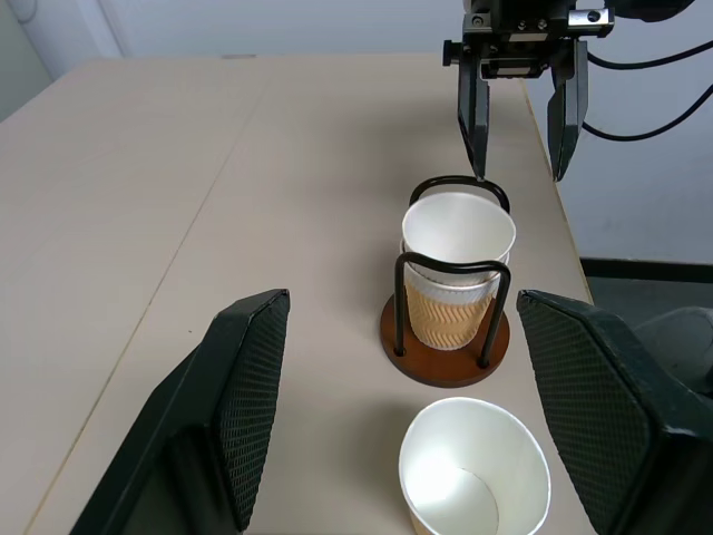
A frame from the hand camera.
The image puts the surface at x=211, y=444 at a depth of 60 millimeters.
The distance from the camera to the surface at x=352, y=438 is 313 millimeters.
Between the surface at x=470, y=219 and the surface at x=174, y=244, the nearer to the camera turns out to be the surface at x=470, y=219.
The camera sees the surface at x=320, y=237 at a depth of 449 millimeters.
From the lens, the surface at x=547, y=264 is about 404 millimeters away.
